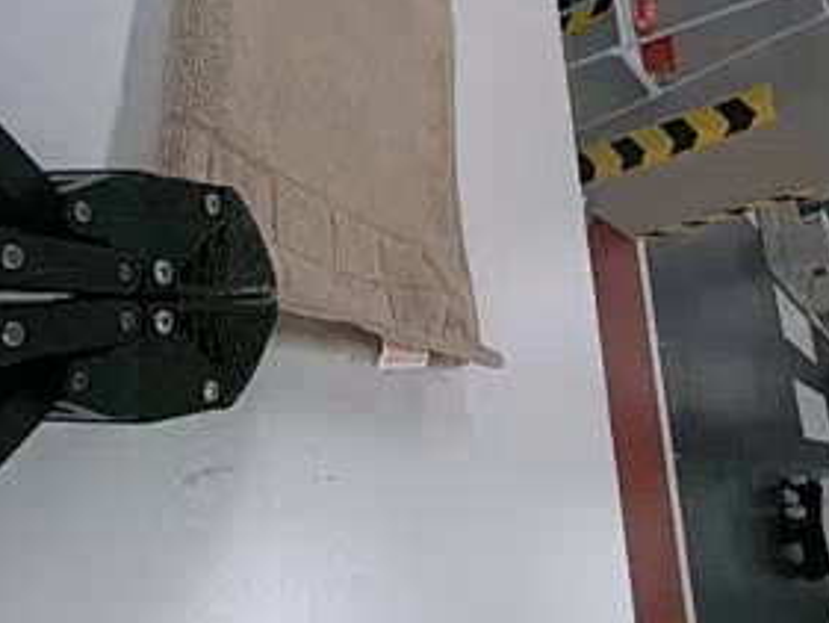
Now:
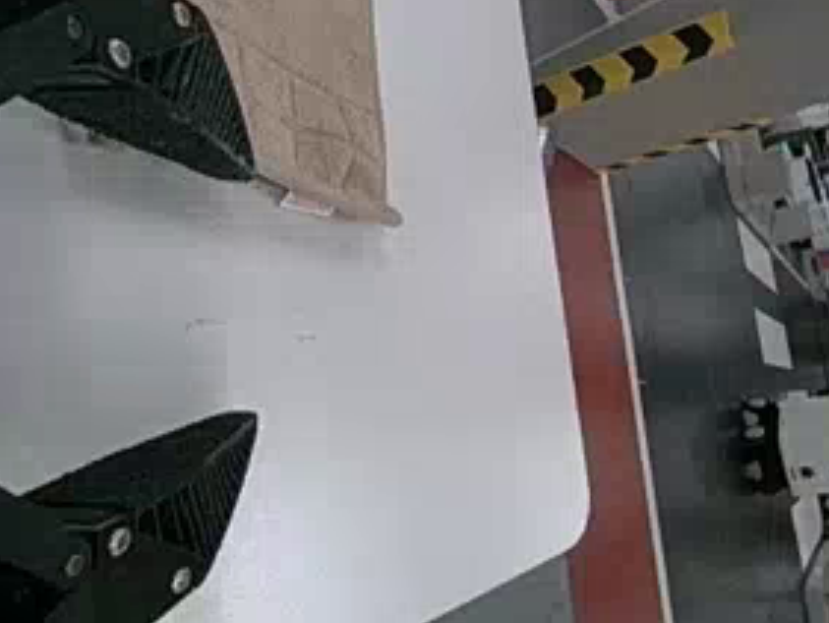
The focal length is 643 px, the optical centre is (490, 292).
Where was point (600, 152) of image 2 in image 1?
[638, 220]
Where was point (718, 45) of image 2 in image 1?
[761, 118]
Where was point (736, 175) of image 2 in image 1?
[773, 243]
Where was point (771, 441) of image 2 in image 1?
[814, 523]
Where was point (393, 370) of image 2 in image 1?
[428, 499]
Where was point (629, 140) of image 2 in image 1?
[670, 211]
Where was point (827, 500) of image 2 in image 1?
out of view
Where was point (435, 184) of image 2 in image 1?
[479, 285]
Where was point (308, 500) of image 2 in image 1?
out of view
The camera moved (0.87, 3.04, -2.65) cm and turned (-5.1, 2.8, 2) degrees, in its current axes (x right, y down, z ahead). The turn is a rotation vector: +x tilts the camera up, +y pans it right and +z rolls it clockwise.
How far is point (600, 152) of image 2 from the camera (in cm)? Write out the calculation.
Match in image 1: (638, 220)
Lens distortion: small
With the camera's turn undone = (638, 220) rotated by (5.1, -2.8, -2) degrees = (604, 158)
Parallax in y = 158 - 152 = 6 px, too small to triangulate
Depth by eye ~ 282.1 cm
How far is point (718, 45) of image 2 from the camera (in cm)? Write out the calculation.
Match in image 1: (761, 118)
Lens distortion: small
With the camera's turn undone = (761, 118) rotated by (5.1, -2.8, -2) degrees = (725, 50)
Parallax in x = 725 - 718 = 7 px, too small to triangulate
Depth by eye ~ 206.2 cm
